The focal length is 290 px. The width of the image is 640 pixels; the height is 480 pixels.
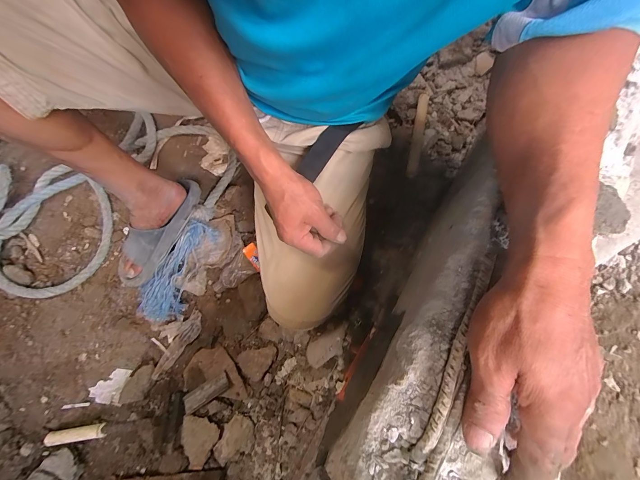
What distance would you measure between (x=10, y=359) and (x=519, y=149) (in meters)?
1.038

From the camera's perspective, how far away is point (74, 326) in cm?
70.3

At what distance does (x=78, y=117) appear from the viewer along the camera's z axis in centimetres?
47.4

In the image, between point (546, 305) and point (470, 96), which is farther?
point (470, 96)

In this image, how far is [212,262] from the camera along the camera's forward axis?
708mm

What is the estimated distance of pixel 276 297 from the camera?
18.82 inches

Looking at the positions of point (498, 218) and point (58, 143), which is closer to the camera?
point (498, 218)

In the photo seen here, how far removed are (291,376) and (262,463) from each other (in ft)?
0.555

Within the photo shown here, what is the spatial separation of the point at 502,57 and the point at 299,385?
0.666 metres

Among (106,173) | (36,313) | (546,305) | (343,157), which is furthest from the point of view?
(36,313)

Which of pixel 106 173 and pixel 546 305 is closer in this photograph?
pixel 546 305

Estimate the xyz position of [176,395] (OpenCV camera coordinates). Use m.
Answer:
(-0.311, 0.337, 0.631)

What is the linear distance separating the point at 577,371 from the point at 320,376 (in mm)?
554

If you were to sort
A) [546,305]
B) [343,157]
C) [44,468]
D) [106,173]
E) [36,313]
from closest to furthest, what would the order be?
[546,305]
[343,157]
[106,173]
[44,468]
[36,313]

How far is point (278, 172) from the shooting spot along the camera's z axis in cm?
35.0

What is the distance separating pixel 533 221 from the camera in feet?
0.682

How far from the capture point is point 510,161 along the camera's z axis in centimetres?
24.4

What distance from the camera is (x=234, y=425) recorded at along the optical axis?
2.046 feet

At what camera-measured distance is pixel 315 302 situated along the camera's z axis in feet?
1.561

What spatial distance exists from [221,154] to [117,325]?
496 mm

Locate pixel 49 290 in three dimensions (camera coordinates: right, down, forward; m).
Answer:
(-0.653, 0.122, 0.705)

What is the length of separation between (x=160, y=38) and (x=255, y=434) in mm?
695

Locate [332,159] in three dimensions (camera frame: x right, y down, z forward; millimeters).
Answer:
(20, -124, 452)
